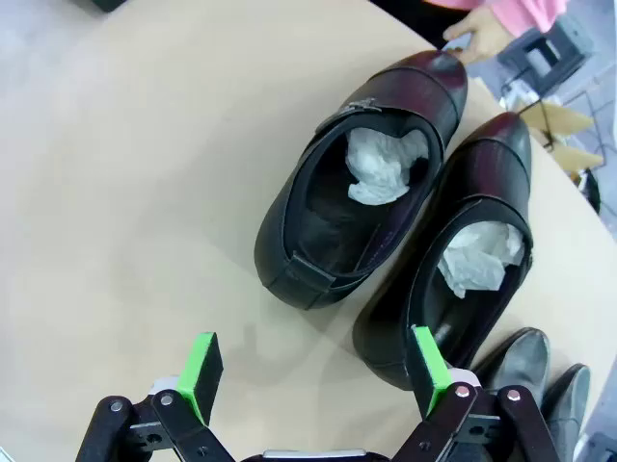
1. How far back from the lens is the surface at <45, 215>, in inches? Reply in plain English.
Seen from the camera, the surface at <45, 215> lies at a depth of 9.2 inches.
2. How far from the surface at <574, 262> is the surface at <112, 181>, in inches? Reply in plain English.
Straight-line distance, the surface at <112, 181> to the surface at <574, 262>: 18.2 inches.
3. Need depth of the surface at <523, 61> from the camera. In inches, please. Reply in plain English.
The z-distance from the camera to the surface at <523, 61> is 51.1 inches.
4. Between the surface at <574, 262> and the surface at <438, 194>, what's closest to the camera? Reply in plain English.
In the depth comparison of the surface at <574, 262> and the surface at <438, 194>, the closer one is the surface at <438, 194>.
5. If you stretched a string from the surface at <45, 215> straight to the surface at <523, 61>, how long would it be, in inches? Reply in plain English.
The distance from the surface at <45, 215> to the surface at <523, 61> is 72.4 inches.
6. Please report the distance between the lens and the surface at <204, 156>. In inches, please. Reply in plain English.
The photo places the surface at <204, 156> at a depth of 10.4 inches.
